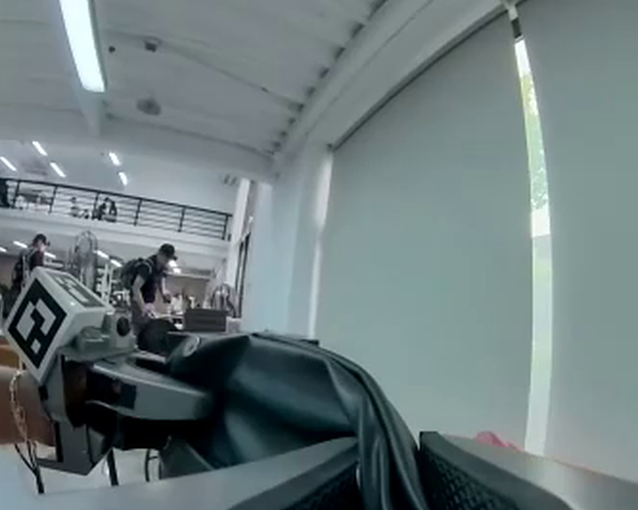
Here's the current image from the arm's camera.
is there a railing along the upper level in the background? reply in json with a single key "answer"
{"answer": "yes"}
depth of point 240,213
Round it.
7.28 meters
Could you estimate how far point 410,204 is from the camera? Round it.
1.42 meters
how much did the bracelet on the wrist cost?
can't tell from the photo
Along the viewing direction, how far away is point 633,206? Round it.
0.48 meters
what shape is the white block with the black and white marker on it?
roughly a cube
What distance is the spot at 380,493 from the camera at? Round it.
0.08 meters
